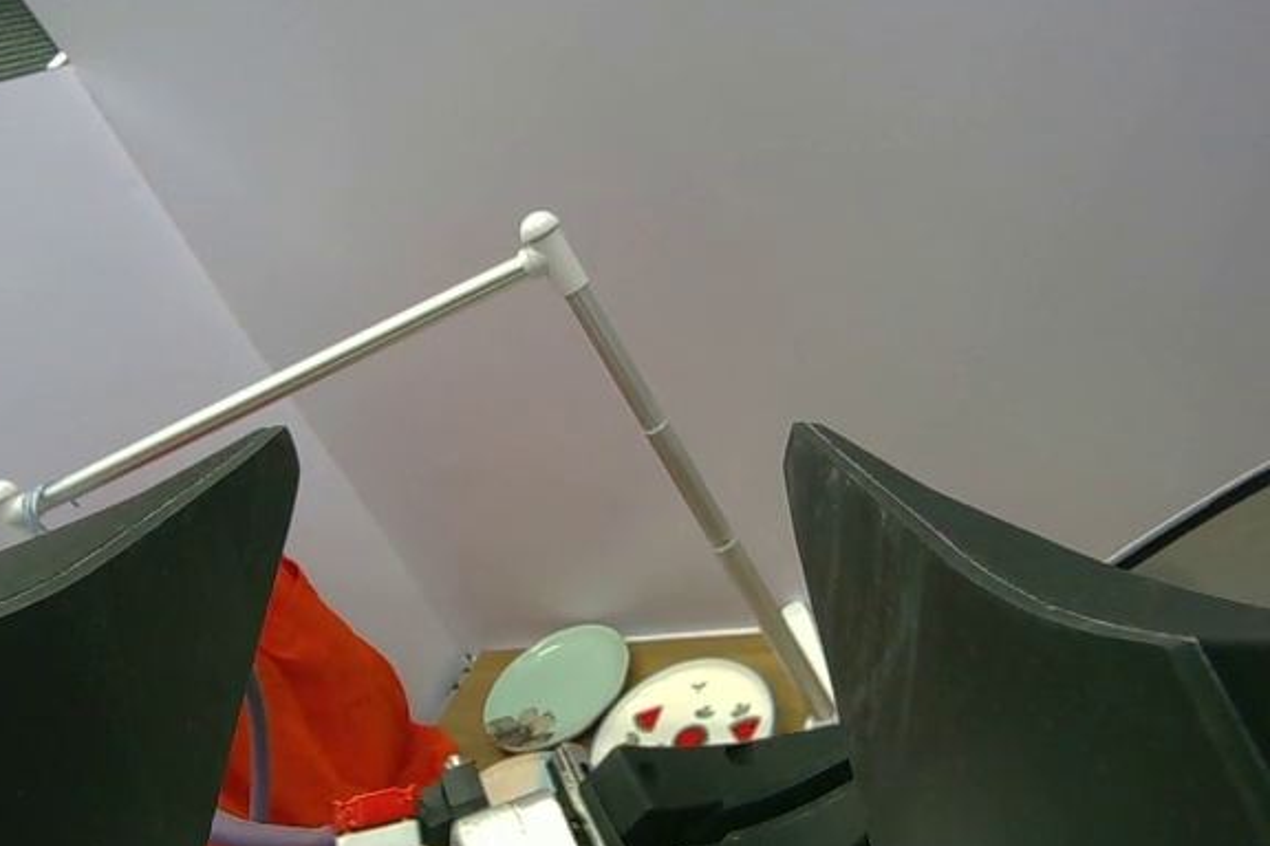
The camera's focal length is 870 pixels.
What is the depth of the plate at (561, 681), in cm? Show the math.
Physical size ≈ 19.2 cm
Edge pixels: (491, 733), (624, 644)
Size in the image = √((624 − 491)² + (733 − 644)²) = 160 px
Depth = focal length × physical size / size in the image = 870 × 19.2 / 160 = 104.4 cm
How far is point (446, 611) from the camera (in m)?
1.228
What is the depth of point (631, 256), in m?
0.848
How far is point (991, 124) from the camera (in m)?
0.667
